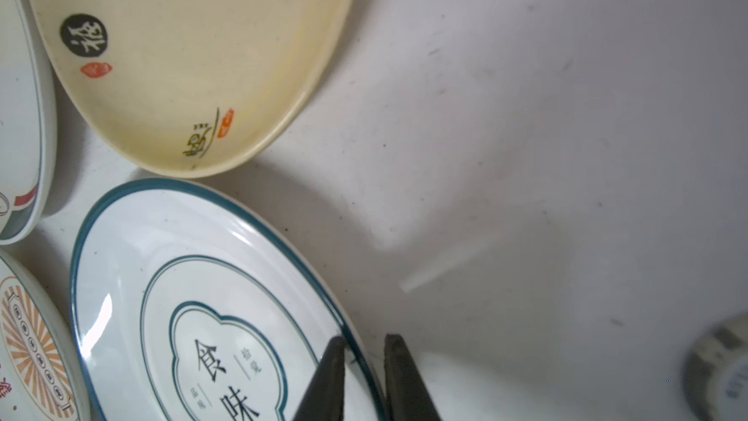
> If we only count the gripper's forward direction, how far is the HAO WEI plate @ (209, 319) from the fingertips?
about 2.9 centimeters
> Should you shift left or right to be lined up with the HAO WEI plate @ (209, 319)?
left
